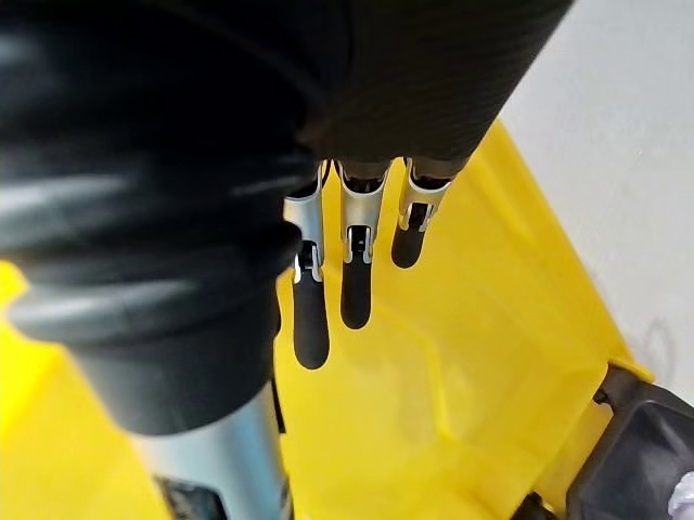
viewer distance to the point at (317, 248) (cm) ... 13.9
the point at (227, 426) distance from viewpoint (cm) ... 6.4
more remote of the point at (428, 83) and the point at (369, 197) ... point at (369, 197)
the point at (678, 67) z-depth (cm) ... 31.7
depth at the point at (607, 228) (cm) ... 30.7
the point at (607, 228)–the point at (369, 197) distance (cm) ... 30.2
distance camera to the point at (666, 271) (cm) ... 35.2
